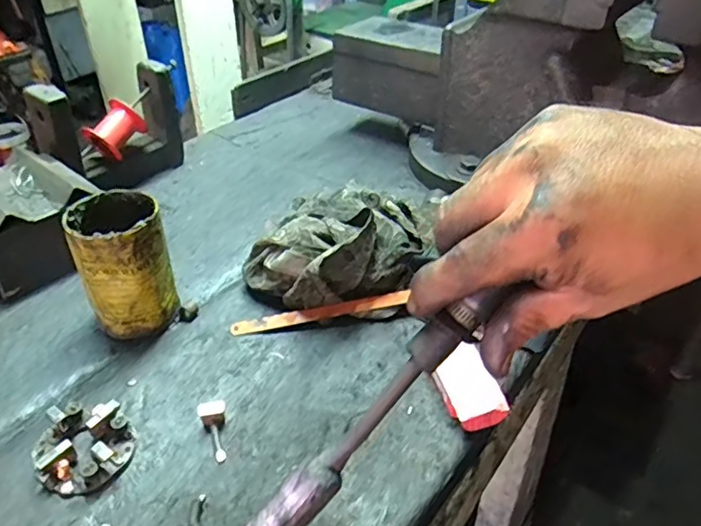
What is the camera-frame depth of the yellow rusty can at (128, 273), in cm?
51.1
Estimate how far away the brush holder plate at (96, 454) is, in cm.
42.0
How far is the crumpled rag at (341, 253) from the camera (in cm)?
56.6
